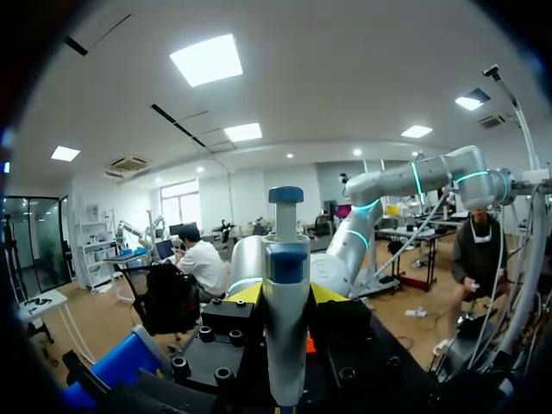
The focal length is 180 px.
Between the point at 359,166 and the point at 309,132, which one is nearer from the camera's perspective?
the point at 309,132

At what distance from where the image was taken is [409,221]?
361.9 centimetres

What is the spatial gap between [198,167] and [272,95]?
9.947ft

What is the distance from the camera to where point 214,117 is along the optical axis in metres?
2.261

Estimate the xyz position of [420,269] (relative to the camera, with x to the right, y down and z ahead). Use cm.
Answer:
(227.7, 90.1, 235.8)

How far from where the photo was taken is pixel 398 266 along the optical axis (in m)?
2.281

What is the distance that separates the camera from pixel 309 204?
17.861 ft

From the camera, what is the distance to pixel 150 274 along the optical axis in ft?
3.047

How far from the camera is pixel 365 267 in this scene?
10.296 feet

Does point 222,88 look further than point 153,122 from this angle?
No

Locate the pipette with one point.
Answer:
(285,336)

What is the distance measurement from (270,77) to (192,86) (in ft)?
2.804

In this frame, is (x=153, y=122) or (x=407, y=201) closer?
(x=153, y=122)

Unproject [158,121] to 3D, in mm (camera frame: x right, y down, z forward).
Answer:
(-1771, -1329, 1858)

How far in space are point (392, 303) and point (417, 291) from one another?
44.6 centimetres

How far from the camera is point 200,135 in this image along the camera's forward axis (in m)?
2.750

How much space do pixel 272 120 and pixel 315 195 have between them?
10.286 feet

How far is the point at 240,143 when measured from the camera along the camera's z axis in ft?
11.456
